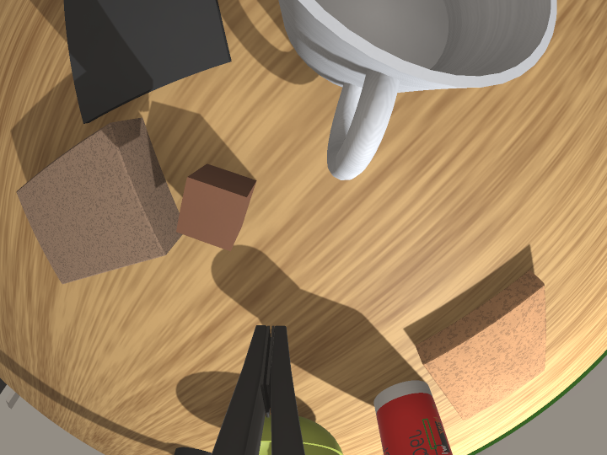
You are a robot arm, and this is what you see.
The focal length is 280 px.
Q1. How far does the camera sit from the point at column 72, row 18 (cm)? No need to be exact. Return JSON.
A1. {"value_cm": 10}

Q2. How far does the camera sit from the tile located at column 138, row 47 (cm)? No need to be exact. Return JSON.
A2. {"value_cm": 11}

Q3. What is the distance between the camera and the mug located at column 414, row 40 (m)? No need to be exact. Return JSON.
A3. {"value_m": 0.11}

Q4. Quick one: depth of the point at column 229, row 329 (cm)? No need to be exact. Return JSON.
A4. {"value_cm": 19}

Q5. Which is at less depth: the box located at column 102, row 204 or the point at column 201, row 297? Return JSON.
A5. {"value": "box located at column 102, row 204"}

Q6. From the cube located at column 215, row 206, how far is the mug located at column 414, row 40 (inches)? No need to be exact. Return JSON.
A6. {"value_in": 5}

